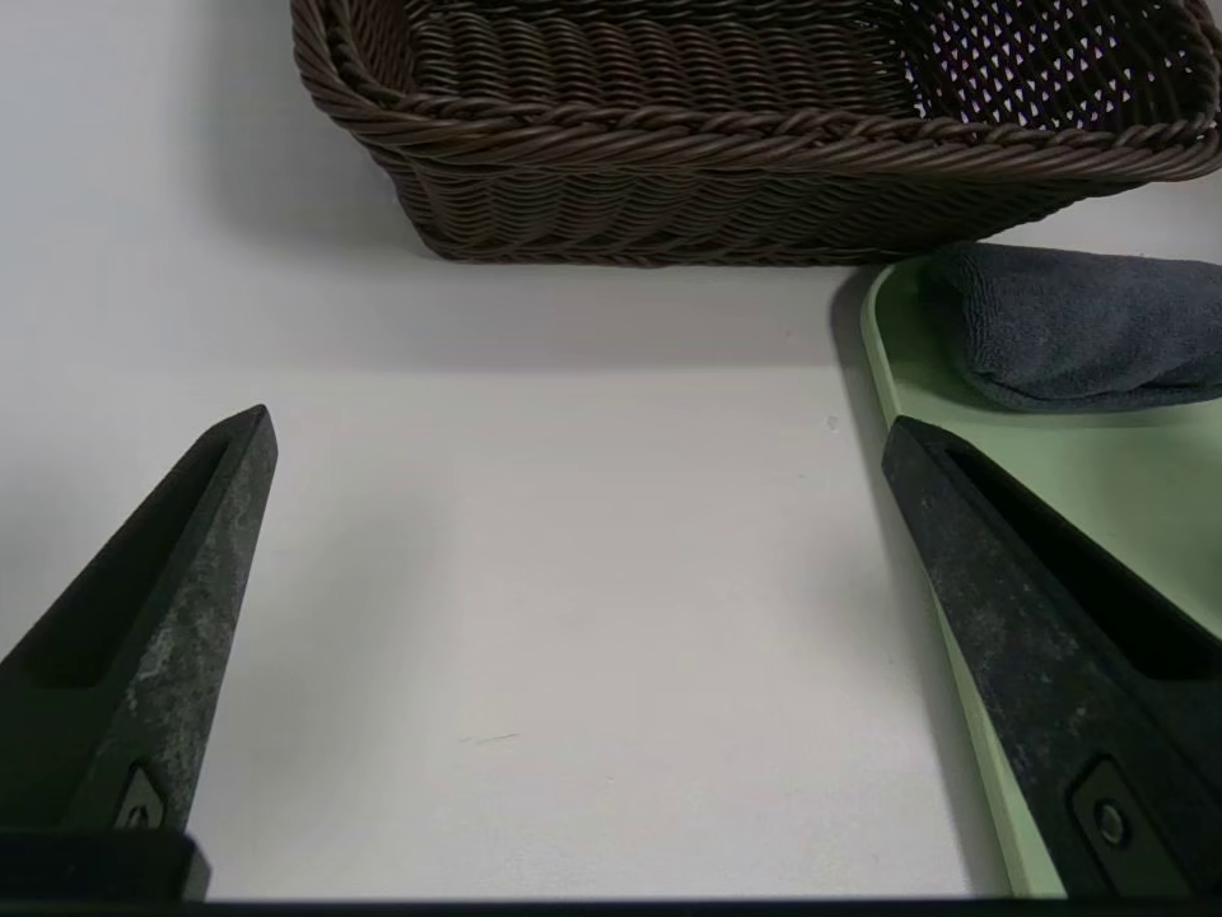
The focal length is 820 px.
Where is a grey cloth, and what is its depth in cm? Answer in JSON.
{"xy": [1088, 333], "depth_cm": 28.1}
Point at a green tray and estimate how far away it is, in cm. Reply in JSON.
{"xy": [1172, 479], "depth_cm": 31.0}
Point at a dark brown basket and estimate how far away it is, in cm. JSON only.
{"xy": [619, 131], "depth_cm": 22.3}
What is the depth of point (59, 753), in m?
0.065
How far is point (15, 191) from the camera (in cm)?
31.6
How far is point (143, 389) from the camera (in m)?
0.284
